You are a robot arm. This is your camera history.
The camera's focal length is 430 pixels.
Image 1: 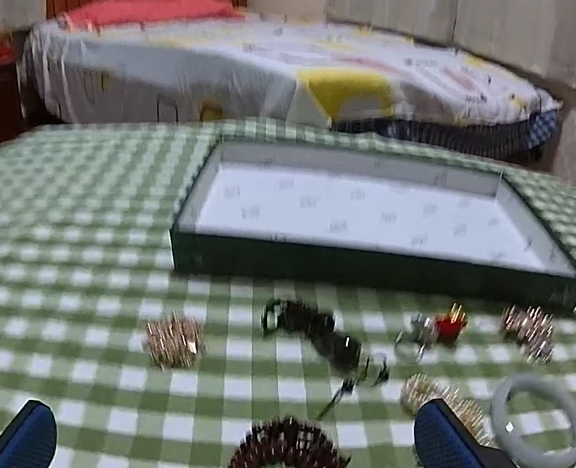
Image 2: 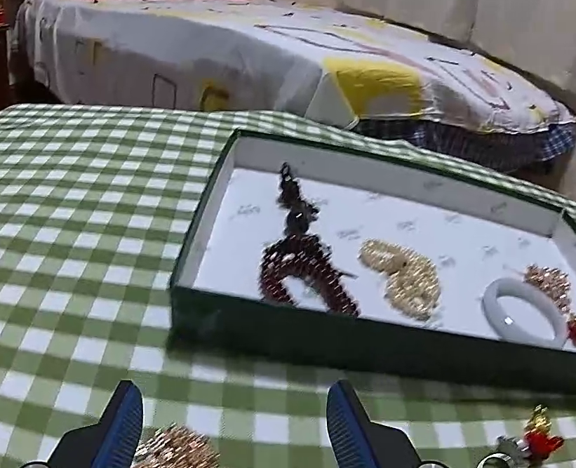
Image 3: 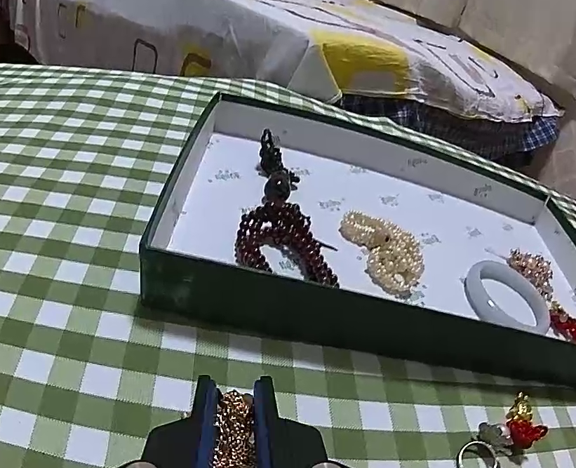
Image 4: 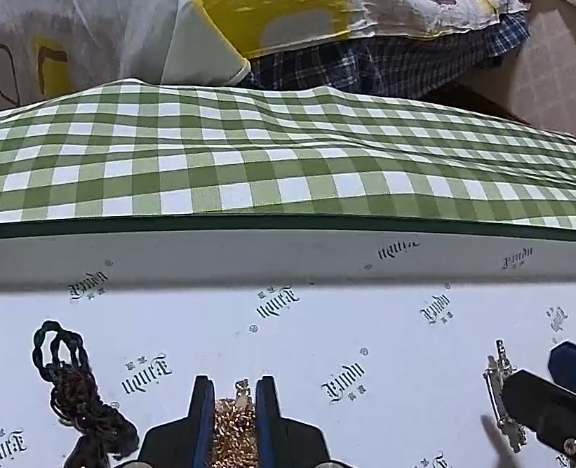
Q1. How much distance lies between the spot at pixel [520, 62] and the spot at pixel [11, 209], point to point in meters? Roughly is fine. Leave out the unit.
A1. 1.66

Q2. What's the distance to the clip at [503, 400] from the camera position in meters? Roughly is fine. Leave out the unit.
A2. 0.13

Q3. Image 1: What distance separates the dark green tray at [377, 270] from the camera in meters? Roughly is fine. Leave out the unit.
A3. 0.29

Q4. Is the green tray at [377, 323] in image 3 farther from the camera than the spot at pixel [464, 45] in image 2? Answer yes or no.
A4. No

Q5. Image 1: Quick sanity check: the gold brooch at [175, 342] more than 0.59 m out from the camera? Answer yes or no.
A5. No

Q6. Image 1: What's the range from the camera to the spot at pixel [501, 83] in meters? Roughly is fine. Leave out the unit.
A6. 1.35

